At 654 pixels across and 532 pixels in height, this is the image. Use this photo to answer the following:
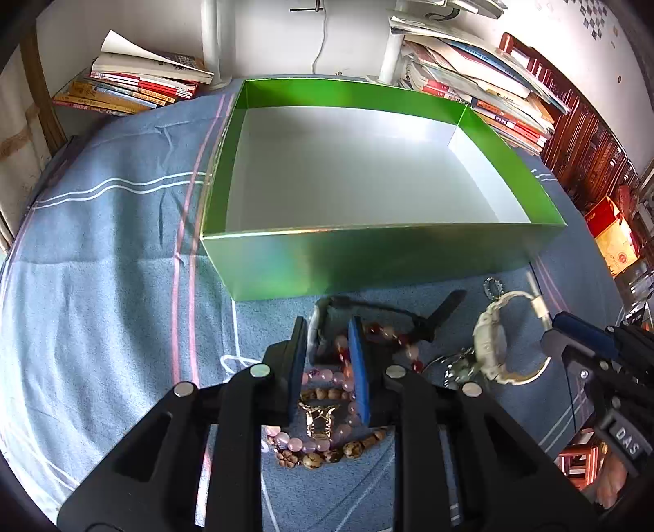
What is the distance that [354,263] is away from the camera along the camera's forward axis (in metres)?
0.137

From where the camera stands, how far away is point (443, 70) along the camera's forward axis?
273 mm

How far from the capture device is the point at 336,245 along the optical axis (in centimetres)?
11.7

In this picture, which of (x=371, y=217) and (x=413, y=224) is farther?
(x=371, y=217)

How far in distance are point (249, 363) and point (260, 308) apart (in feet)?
0.124

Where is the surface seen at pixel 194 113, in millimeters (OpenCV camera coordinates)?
(-191, -212, 282)

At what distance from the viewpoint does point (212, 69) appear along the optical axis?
330 mm

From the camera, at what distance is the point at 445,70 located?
27.2cm

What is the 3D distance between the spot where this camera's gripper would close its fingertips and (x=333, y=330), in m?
0.030

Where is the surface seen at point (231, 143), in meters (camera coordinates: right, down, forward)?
(-0.068, -0.084, 0.158)

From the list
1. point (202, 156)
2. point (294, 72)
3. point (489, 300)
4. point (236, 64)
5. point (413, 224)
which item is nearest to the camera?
point (413, 224)

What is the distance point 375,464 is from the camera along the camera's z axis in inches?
4.51

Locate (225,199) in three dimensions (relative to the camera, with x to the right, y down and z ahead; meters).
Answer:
(-0.061, -0.036, 0.140)

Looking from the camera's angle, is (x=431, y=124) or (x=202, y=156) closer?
(x=202, y=156)

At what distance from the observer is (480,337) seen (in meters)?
0.139

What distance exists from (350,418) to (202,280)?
13.5 centimetres

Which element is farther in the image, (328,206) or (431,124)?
(431,124)

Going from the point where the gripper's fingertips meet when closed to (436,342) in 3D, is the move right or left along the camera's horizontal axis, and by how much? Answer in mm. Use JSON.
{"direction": "right", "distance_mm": 79}

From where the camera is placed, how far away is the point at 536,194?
0.175m

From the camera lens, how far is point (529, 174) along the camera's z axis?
0.180 meters

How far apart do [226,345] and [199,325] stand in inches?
0.93

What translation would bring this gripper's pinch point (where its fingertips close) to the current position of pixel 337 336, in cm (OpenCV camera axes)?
(0.7, 1.3, 2.2)

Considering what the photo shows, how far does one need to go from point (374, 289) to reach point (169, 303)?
0.149 m

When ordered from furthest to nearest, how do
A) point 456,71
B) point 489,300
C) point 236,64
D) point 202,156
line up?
point 236,64
point 456,71
point 202,156
point 489,300

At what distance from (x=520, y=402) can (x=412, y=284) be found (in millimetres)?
144

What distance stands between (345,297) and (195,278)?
0.109 meters

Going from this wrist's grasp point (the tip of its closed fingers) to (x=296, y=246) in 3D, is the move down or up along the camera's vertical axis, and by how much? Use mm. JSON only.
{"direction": "up", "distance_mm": 41}
